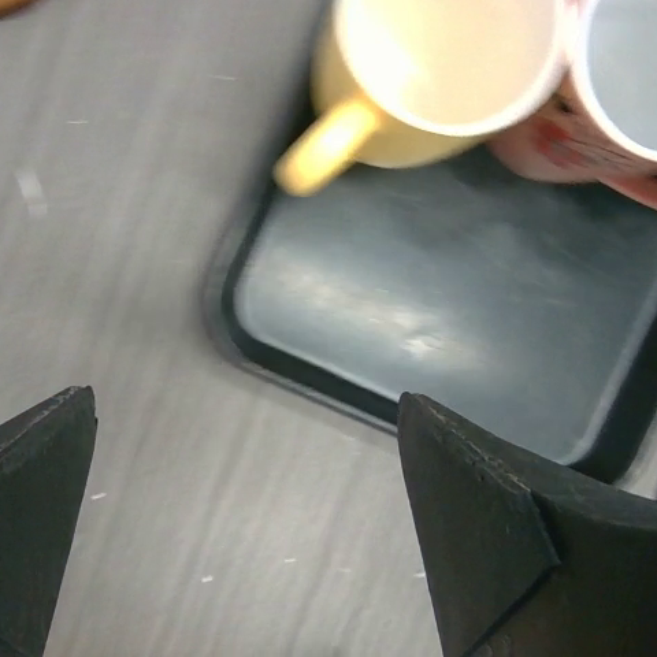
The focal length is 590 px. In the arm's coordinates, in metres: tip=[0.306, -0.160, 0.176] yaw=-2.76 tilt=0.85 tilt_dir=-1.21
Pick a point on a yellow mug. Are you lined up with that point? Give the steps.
Yellow mug: at (434, 69)
Spot straight below the gripper: (242, 363)
Gap right in the image ≈ 0.066 m
Gap up in the image ≈ 0.109 m
Image right, in the arm's axes = (cos(yaw), sin(yaw)) = (cos(-2.76), sin(-2.76)) = (-0.928, -0.372)
Image up, in the arm's axes = (-sin(yaw), cos(yaw)) = (0.372, -0.928)
Move = gap right × image right + gap up × image up = 0.066 × (-0.928, -0.372) + 0.109 × (0.372, -0.928) = (-0.021, -0.126) m
Goal = tip + move = (0.306, -0.160) + (-0.021, -0.126) = (0.285, -0.286) m
Length of the move = √((-0.021)² + (-0.126)²) = 0.128 m
Lined up (within 0.02 m)? 0.128 ≥ 0.02, so no
